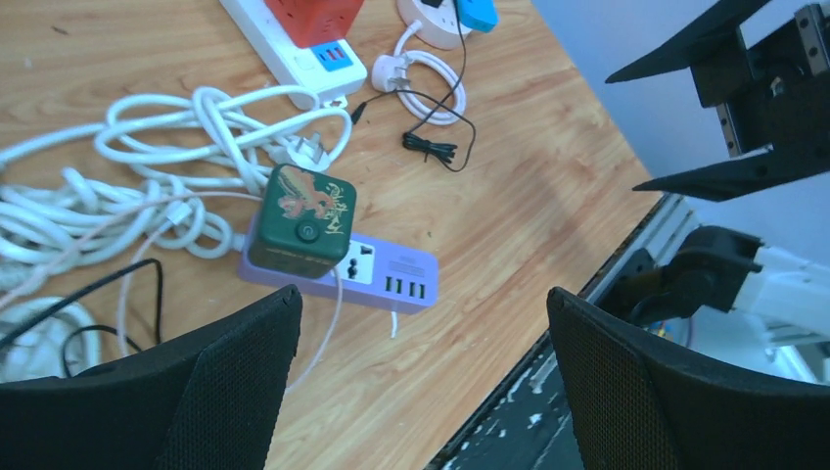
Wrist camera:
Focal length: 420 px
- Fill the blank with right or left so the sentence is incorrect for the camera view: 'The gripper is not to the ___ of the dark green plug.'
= right
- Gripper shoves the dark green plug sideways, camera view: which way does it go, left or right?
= left
